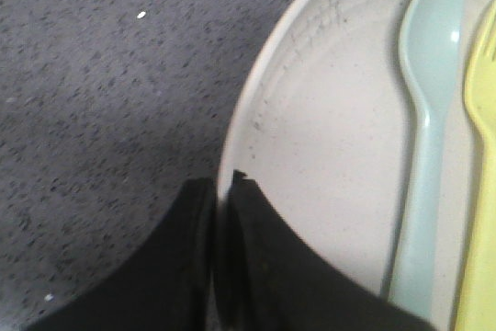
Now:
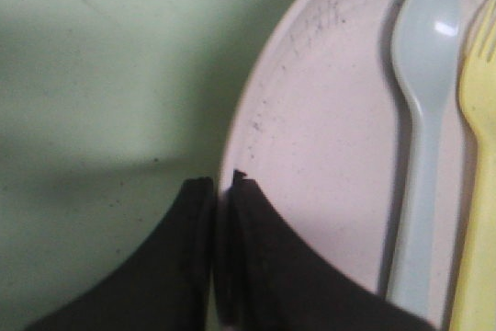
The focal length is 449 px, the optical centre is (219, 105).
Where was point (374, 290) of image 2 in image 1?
out of view
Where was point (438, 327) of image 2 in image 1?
out of view
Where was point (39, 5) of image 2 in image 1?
hidden
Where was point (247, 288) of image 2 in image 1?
on the gripper
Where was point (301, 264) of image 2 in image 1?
on the gripper
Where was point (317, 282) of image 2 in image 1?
on the gripper
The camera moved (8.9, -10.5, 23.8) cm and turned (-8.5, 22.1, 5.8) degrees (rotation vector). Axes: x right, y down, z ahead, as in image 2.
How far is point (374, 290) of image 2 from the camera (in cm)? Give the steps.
Same point in image 1: out of view, so can't triangulate
Depth ≈ 17.7 cm
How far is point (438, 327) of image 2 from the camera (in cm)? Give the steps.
Same point in image 1: out of view, so can't triangulate
Depth ≈ 19.3 cm
